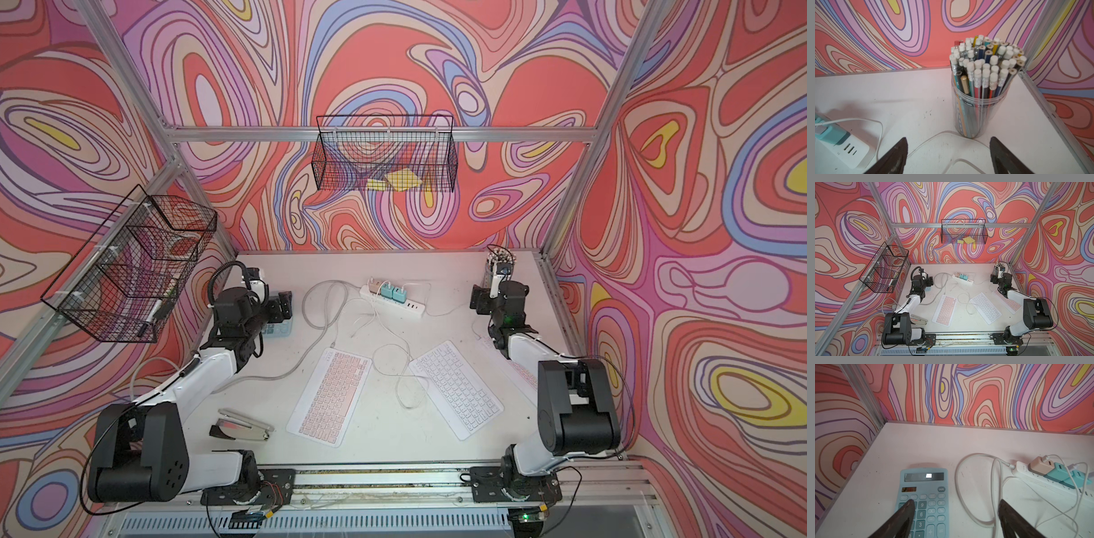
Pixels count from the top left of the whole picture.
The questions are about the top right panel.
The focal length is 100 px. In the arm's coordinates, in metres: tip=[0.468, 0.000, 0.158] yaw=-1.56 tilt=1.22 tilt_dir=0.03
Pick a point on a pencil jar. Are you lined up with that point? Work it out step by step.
Pencil jar: pixel (978, 105)
Where the gripper would land if lowered vertically: (953, 164)
Gap right in the image ≈ 0.035 m
Gap up in the image ≈ 0.043 m
Image right, in the arm's axes = (cos(yaw), sin(yaw)) = (cos(-1.56), sin(-1.56)) = (0.011, -1.000)
Image up, in the arm's axes = (-sin(yaw), cos(yaw)) = (1.000, 0.011)
Move = gap right × image right + gap up × image up = 0.035 × (0.011, -1.000) + 0.043 × (1.000, 0.011) = (0.043, -0.035) m
Goal = tip + move = (0.468, 0.000) + (0.043, -0.035) = (0.511, -0.035) m
Distance to move = √(0.043² + (-0.035)²) = 0.055 m
Lined up (within 0.02 m)? 0.055 ≥ 0.02, so no
